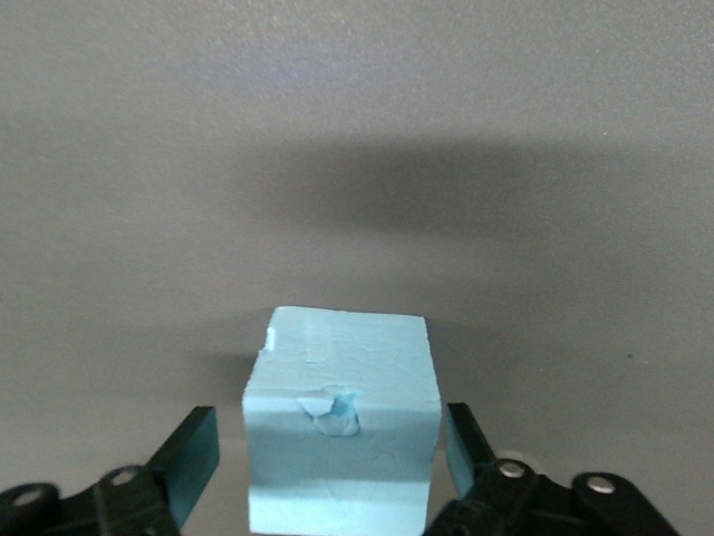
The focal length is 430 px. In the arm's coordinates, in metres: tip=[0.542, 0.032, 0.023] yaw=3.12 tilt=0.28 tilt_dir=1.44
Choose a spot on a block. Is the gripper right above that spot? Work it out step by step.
Block: pixel (343, 402)
Spot straight below the gripper: (333, 436)
Gap right in the image: about 0.007 m
Gap up in the image: about 0.038 m
Image right, in the arm's axes = (cos(yaw), sin(yaw)) = (cos(3.12), sin(3.12)) = (-1.000, 0.022)
Image up, in the arm's axes = (-sin(yaw), cos(yaw)) = (-0.022, -1.000)
Move = gap right * image right + gap up * image up = 0.007 * (-1.000, 0.022) + 0.038 * (-0.022, -1.000) = (-0.008, -0.038) m
Goal = tip + move = (0.542, 0.032) + (-0.008, -0.038) = (0.534, -0.006) m
Distance to move = sqrt((-0.008)^2 + (-0.038)^2) = 0.039 m
Lined up (within 0.02 m)? 0.039 >= 0.02, so no
